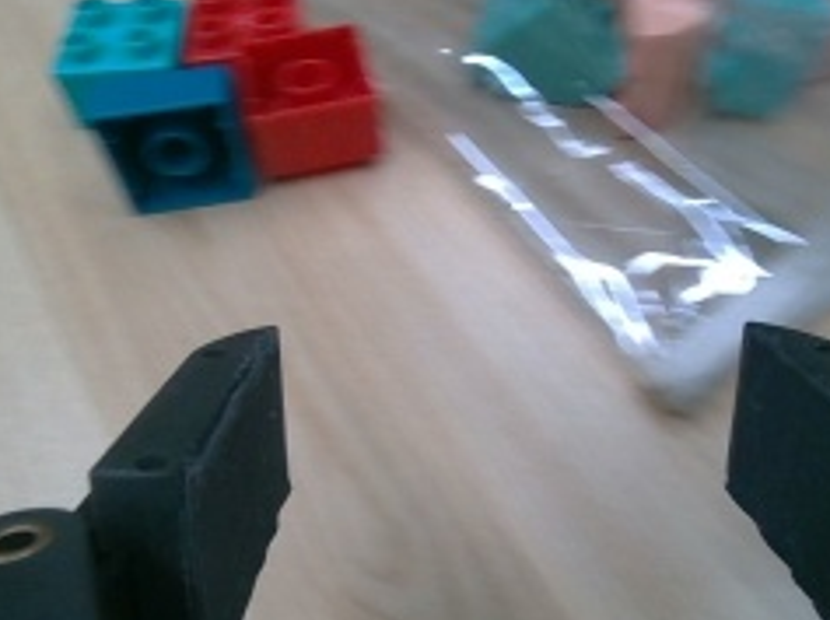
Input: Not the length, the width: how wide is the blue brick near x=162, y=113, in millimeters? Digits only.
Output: 32
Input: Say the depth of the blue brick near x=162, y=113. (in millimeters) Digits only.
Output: 170
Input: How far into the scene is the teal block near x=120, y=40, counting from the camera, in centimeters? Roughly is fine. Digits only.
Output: 20
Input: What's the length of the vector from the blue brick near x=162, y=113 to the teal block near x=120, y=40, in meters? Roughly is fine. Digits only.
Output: 0.05
